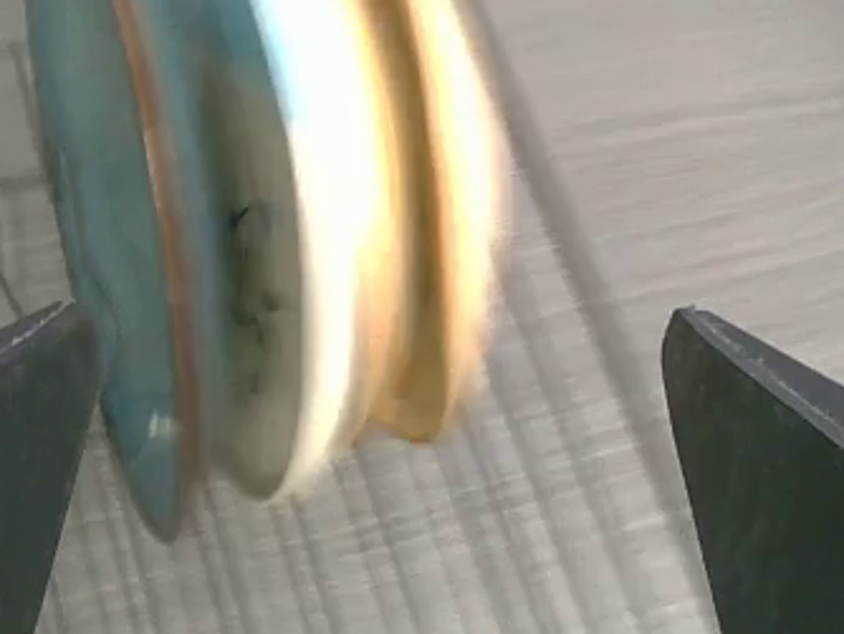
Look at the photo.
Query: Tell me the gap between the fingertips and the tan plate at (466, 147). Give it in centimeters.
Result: ~10.9 cm
